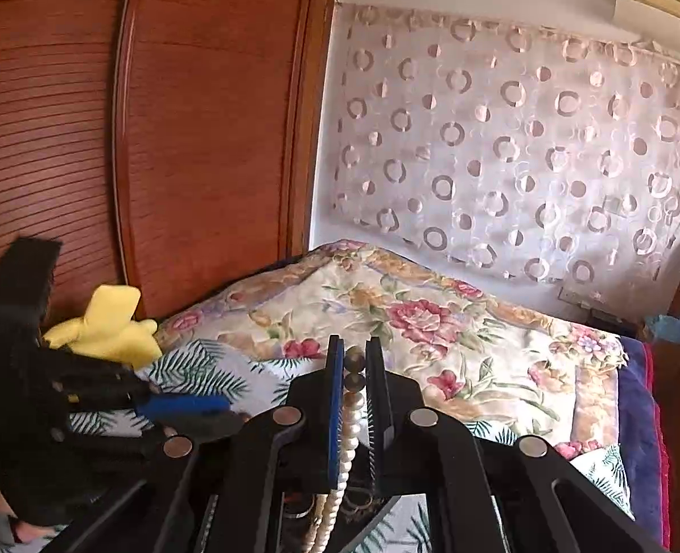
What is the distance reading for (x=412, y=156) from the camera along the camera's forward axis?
199.0cm

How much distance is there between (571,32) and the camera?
48.20 inches

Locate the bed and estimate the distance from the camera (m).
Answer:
[413, 322], 1.149 m

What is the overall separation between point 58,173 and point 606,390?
1.651 metres

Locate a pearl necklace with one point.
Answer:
(345, 453)

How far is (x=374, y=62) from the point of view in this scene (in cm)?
188.2

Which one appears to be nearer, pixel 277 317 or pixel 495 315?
pixel 277 317

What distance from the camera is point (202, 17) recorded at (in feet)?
2.445

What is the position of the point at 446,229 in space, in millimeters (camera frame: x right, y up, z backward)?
(640, 279, -2035)

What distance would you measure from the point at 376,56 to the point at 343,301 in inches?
63.00

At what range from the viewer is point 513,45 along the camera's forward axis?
143.2 cm

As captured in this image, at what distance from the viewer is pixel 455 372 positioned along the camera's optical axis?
0.923 metres

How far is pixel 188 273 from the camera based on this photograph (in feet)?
3.545

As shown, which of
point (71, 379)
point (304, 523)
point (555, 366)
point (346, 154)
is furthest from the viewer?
point (346, 154)

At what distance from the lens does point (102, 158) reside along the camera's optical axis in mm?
714

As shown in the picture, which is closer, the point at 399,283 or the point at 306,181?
the point at 399,283

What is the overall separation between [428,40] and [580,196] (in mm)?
1243

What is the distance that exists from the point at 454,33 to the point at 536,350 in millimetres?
1725

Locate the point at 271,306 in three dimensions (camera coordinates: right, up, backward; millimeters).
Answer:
(-209, -91, -1060)
